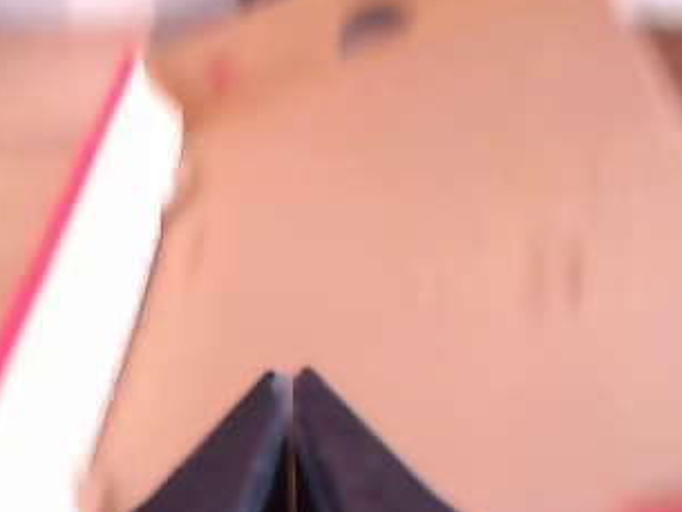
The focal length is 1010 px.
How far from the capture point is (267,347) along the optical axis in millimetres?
316

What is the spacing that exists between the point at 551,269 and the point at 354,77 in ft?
0.616

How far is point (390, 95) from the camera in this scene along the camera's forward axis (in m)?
0.404

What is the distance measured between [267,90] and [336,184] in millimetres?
124

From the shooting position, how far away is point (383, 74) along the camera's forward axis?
0.423m

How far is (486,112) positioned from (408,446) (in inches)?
5.65

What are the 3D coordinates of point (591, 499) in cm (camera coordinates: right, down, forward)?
(5.0, 4.9, 21.4)

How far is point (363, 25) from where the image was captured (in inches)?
18.24

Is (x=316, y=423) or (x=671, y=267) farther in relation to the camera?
(x=671, y=267)

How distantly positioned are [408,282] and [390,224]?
35 millimetres

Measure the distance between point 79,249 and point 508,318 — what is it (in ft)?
0.538

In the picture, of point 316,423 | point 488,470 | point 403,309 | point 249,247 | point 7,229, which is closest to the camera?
point 316,423

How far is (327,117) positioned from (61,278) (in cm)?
13.6

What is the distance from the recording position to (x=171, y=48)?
480mm

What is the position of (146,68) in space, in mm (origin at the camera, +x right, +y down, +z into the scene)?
(-92, -89, 470)

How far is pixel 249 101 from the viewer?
1.560 ft

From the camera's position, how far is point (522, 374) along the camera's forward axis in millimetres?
250

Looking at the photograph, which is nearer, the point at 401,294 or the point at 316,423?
the point at 316,423

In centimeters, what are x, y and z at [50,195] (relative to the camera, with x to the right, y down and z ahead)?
(-13.2, -2.7, 45.1)

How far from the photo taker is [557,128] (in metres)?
0.324

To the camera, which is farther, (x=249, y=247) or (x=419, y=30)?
(x=419, y=30)

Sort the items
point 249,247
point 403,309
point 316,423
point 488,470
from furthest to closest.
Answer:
point 249,247
point 403,309
point 488,470
point 316,423

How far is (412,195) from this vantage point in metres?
0.337
